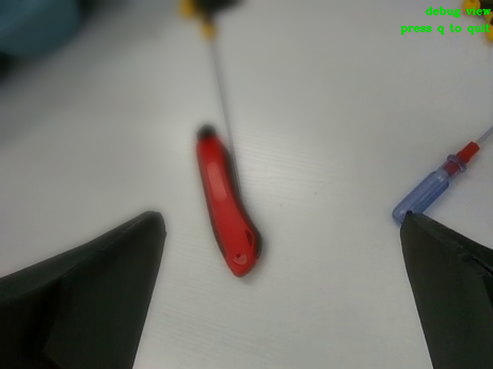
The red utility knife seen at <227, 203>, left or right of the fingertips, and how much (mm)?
50 mm left.
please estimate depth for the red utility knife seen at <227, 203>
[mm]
396 mm.
